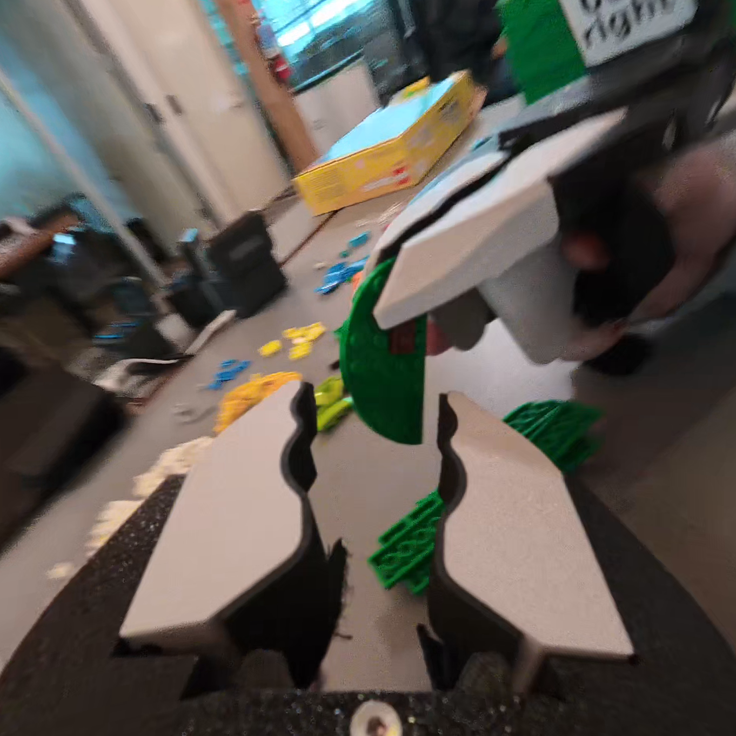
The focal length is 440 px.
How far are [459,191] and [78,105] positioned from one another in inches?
210.72

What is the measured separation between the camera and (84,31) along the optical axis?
385.9 cm

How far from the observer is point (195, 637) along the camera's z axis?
2.26 inches

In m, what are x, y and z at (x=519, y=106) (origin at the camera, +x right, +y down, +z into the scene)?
(0.221, -0.373, 0.701)

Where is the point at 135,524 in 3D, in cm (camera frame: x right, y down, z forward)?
(-4.3, 2.9, 7.6)

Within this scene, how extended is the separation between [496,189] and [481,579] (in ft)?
0.359

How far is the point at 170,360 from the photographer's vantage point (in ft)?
1.583

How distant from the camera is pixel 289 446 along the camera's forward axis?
9.8 cm

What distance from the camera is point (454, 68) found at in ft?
6.243

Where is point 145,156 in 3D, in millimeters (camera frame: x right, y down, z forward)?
(-2079, -1897, 4383)

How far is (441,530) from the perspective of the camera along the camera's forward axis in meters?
0.076

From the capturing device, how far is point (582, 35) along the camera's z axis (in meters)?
0.188

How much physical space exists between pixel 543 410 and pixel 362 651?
12.7 centimetres

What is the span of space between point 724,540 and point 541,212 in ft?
0.402

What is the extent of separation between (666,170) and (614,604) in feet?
0.479

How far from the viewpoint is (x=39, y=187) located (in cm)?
348.2

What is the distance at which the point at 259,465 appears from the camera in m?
0.092
